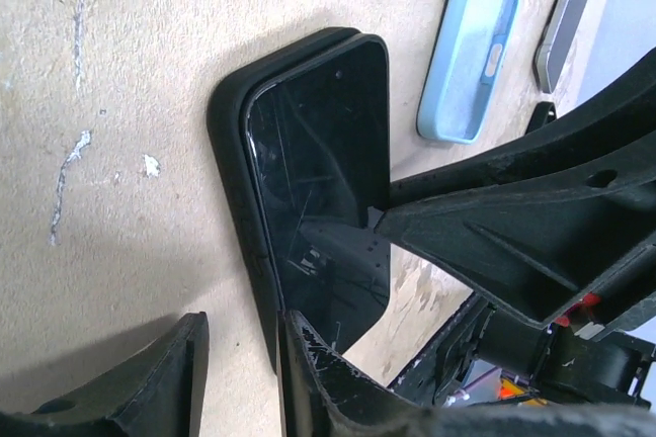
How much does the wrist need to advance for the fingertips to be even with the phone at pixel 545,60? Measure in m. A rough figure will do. In the pointing direction, the distance still to close between the jaws and the phone at pixel 545,60 is 0.27 meters.
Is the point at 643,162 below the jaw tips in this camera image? No.
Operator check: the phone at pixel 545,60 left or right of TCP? For alignment with the phone at pixel 545,60, the direction of travel is right.
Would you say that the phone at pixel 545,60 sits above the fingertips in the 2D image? Yes.
